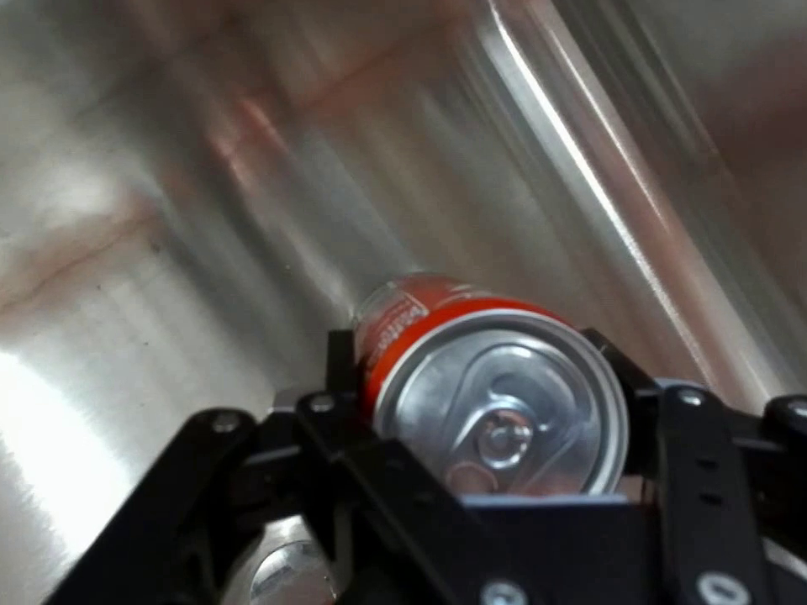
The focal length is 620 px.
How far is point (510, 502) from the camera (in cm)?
9.8
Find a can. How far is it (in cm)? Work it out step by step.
Location: (492, 389)
Opposite edges: (364, 381), (620, 388)
Size in pixels = sqrt((620 - 364)^2 + (388 - 381)^2) = 256 px
Physical size ≈ 5.6 cm
Distance = focal length * physical size / size in pixels = 620 * 5.6 / 256 = 13.6 cm
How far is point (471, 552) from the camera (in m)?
0.08
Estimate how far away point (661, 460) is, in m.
0.10
